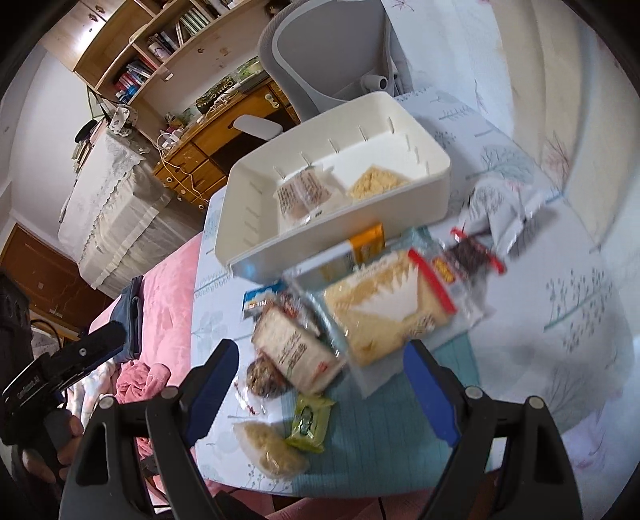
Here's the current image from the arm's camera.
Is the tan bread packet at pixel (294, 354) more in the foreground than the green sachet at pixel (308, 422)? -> no
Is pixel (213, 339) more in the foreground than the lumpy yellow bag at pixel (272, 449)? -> no
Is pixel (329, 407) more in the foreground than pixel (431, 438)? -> no
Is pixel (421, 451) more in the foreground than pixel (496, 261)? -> yes
